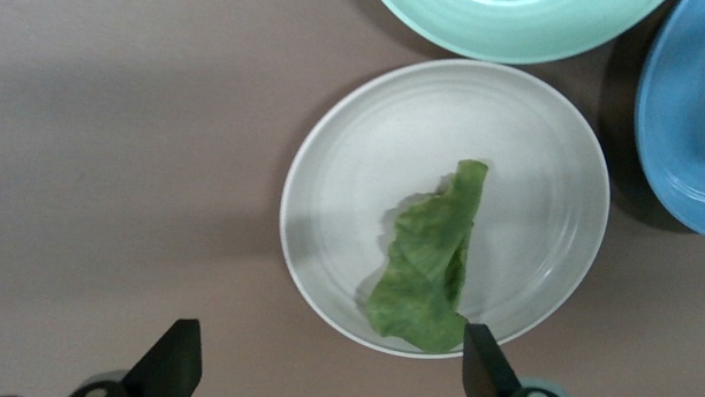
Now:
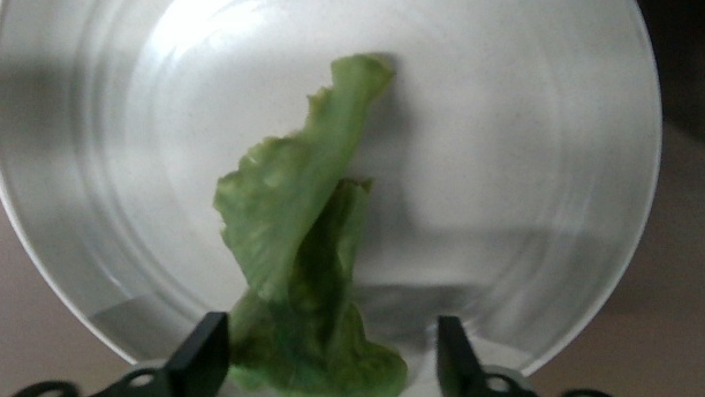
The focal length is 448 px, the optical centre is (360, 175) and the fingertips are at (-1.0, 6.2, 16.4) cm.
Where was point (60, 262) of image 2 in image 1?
[292, 243]
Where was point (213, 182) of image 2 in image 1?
[378, 214]
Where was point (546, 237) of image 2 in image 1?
[545, 260]
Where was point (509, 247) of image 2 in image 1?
[525, 264]
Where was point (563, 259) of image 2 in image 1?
[551, 272]
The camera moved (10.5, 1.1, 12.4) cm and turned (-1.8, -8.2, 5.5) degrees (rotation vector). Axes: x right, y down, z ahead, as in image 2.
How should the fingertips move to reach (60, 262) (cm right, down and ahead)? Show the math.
Match in image 1: (292, 243)
Lens distortion: small
Without the rotation = (292, 243) rotated by (1.8, 8.2, -5.5) degrees = (363, 231)
Parallax in x = 363 - 60 = 303 px
Pixels from centre = 363 - 360 = 3 px
Depth = (focal length * move right - pixels from centre * move ahead) / parallax = (448 * 10.5 - 3 * 12.4) / 303 = (4704 - 37.2) / 303 = 4666.8 / 303 = 15.4 cm
Right of the camera = (x - centre x) * depth / focal length = (60 - 360) * 15.4 / 448 = -10.3 cm
Down from the camera = (y - centre y) * depth / focal length = (262 - 175) * 15.4 / 448 = 3.0 cm
Offset = (right, down, depth) - fingertips = (-10.3, 3.0, 15.4) - (-1.0, 6.2, 16.4) = (-9.3, -3.2, -1.0) cm
Would the fingertips close on that exact spot? no
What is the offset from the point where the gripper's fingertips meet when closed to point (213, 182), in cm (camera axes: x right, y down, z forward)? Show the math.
Match in image 1: (378, 214)
Lens distortion: small
Without the rotation = (378, 214) rotated by (1.8, 8.2, -5.5) degrees = (446, 195)
Parallax in x = 446 - 213 = 233 px
Pixels from centre = 446 - 360 = 86 px
Depth = (focal length * move right - pixels from centre * move ahead) / parallax = (448 * 10.5 - 86 * 12.4) / 233 = (4704 - 1066.4) / 233 = 3637.6 / 233 = 15.6 cm
Right of the camera = (x - centre x) * depth / focal length = (213 - 360) * 15.6 / 448 = -5.1 cm
Down from the camera = (y - centre y) * depth / focal length = (182 - 175) * 15.6 / 448 = 0.2 cm
Offset = (right, down, depth) - fingertips = (-5.1, 0.2, 15.6) - (-1.0, 6.2, 16.4) = (-4.1, -6.0, -0.8) cm
Would the fingertips close on that exact spot? no
